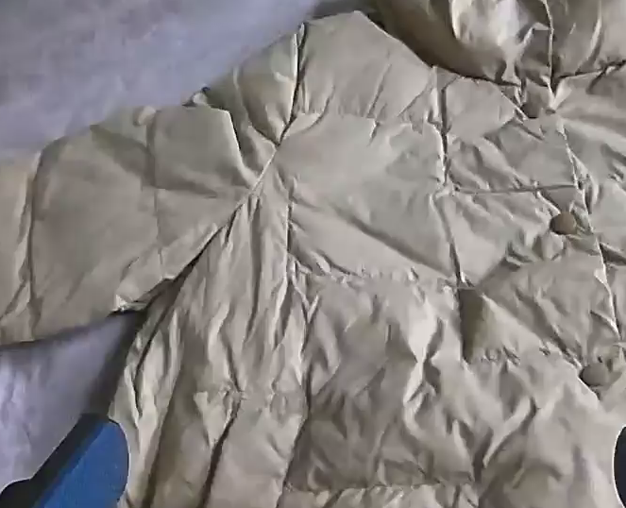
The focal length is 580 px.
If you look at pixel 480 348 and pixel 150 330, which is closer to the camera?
pixel 480 348

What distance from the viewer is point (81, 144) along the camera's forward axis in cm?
42.7

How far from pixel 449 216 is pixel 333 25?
0.175 m

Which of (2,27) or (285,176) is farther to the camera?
(2,27)

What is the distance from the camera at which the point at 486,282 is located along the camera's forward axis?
11.95 inches

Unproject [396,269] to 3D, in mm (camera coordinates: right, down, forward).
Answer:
(45, 9, 318)

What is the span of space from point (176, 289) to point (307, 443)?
12.5 centimetres

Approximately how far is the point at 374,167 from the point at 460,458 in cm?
19.1

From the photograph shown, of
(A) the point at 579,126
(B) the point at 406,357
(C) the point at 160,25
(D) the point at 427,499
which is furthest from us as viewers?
(C) the point at 160,25

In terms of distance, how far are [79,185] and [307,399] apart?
236 mm

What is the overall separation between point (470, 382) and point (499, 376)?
0.015m

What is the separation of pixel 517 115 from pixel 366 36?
0.397 feet

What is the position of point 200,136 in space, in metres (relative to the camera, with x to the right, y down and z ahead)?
(-0.077, -0.080, 0.389)

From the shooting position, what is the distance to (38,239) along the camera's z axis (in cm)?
38.1

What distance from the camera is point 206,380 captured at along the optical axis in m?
0.300

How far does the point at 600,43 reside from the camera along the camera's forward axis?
1.171 ft

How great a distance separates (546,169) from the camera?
340mm

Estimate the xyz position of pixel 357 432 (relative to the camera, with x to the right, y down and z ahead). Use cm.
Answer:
(2.0, 8.3, 26.1)

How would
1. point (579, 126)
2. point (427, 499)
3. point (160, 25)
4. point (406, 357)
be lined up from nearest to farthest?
point (427, 499), point (406, 357), point (579, 126), point (160, 25)

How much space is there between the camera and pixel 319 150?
14.69 inches

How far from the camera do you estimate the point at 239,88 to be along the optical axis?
1.339 feet

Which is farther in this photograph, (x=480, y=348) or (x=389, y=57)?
(x=389, y=57)

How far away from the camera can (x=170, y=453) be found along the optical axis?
28.1 centimetres
